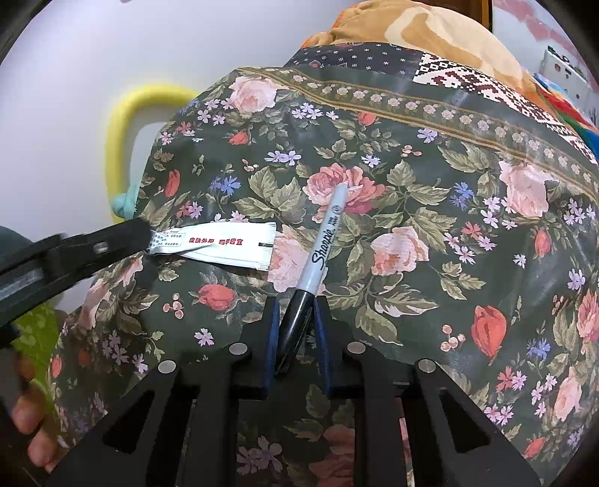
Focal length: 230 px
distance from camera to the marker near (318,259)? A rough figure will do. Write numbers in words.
thirteen centimetres

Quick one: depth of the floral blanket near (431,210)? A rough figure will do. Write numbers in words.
thirteen centimetres

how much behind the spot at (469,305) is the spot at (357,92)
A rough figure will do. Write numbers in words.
ten centimetres

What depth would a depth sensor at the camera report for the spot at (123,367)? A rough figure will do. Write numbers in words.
eleven centimetres

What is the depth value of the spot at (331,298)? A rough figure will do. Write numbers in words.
twelve centimetres

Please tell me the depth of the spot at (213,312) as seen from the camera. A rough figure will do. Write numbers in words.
twelve centimetres

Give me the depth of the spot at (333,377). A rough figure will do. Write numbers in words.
seven centimetres

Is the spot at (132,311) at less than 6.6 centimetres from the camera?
no

